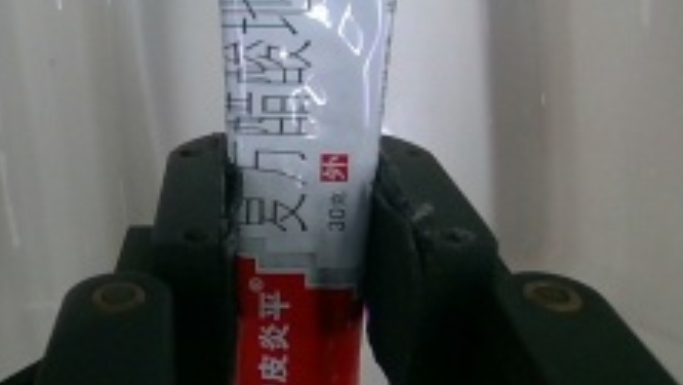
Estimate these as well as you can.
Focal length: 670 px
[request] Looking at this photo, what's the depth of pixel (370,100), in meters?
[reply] 0.089
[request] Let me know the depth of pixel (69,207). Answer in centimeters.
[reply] 22.0
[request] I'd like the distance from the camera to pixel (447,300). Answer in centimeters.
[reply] 8.0
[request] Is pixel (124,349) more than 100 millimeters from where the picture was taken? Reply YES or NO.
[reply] NO
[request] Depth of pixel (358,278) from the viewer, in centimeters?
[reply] 9.8
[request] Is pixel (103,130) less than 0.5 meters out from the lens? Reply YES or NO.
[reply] YES
